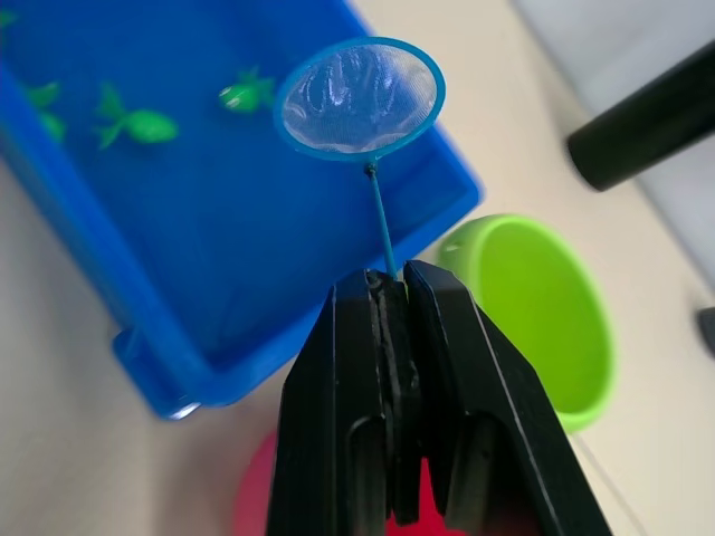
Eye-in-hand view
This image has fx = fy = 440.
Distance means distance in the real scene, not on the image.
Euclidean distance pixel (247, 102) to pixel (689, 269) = 573 millimeters
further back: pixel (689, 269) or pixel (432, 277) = pixel (689, 269)
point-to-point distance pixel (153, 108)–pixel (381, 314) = 210 millimeters
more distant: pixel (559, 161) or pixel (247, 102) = pixel (559, 161)
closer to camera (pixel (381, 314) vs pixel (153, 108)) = pixel (381, 314)
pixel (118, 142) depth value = 212 millimeters
